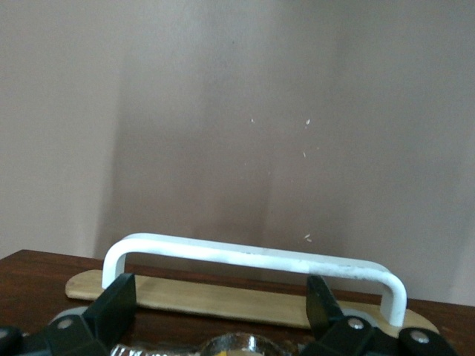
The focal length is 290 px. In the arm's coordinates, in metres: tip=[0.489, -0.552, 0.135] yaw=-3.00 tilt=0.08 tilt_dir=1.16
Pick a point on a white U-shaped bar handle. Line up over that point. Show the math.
White U-shaped bar handle: pixel (211, 251)
Spot straight below the gripper: (223, 283)
Gap right in the image ≈ -0.004 m
Gap up in the image ≈ 0.027 m
Image right, in the arm's axes = (cos(yaw), sin(yaw)) = (cos(-3.00), sin(-3.00)) = (-0.990, -0.141)
Image up, in the arm's axes = (-sin(yaw), cos(yaw)) = (0.141, -0.990)
Move = gap right × image right + gap up × image up = -0.004 × (-0.990, -0.141) + 0.027 × (0.141, -0.990) = (0.008, -0.026) m
New position = tip + move = (0.489, -0.552) + (0.008, -0.026) = (0.497, -0.578) m
Length of the move = √(0.008² + (-0.026)²) = 0.027 m
Lined up before moving (within 0.02 m)? 0.027 ≥ 0.02, so no
